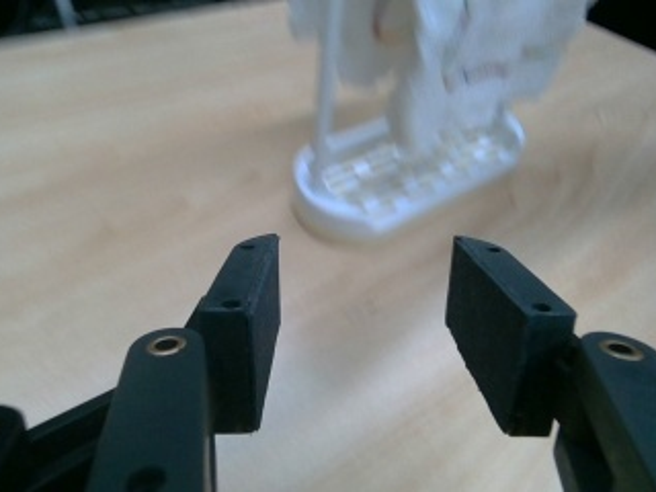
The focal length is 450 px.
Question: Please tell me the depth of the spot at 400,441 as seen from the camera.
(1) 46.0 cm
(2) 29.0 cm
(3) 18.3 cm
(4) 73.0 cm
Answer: (3)

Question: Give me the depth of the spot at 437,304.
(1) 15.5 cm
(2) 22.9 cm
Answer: (2)

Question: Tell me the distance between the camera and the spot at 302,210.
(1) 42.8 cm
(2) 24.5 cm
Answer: (2)

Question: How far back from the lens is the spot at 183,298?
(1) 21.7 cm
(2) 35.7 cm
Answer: (1)

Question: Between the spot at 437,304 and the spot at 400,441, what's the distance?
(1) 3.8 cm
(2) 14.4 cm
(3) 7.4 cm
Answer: (3)

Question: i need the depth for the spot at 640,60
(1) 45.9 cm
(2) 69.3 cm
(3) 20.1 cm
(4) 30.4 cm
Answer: (1)

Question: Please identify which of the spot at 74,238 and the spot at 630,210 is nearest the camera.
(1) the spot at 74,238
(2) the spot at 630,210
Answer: (1)

